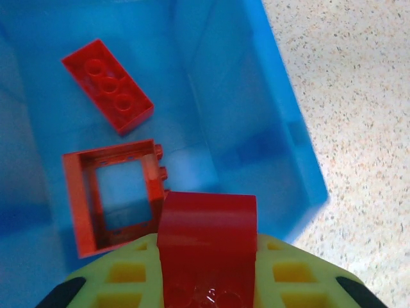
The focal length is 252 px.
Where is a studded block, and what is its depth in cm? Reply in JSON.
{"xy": [107, 86], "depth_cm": 17.7}
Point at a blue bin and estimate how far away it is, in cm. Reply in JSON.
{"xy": [283, 146], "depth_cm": 11.5}
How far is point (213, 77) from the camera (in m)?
0.171
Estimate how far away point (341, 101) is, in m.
0.252
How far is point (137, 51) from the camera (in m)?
0.209
